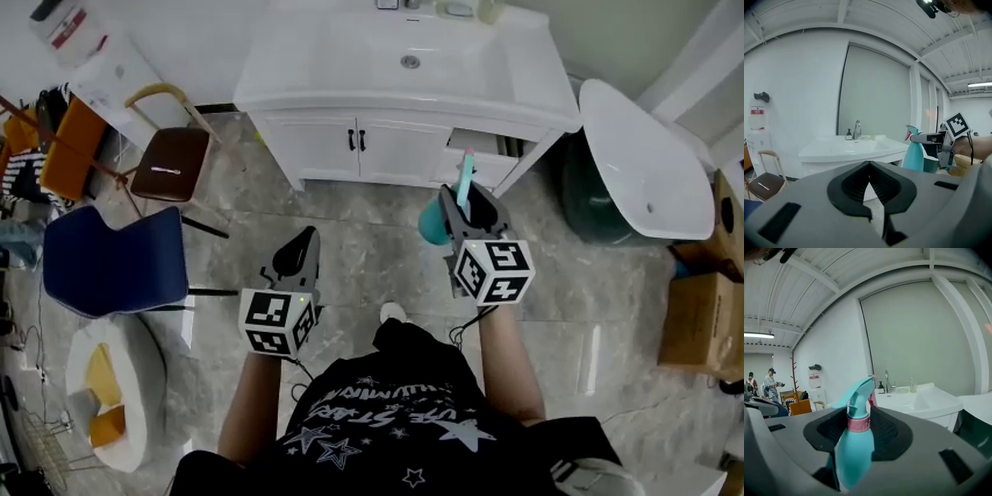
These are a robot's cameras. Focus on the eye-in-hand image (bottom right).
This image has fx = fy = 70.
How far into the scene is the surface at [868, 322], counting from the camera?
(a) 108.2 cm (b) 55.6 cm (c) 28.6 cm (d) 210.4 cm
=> (a)
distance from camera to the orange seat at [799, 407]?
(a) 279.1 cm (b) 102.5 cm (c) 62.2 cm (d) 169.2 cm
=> (b)
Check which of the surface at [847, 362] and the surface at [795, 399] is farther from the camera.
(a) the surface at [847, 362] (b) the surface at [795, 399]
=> (b)
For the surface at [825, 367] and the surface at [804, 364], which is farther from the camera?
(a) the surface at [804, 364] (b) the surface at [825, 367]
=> (a)
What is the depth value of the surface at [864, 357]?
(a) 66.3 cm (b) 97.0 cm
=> (b)
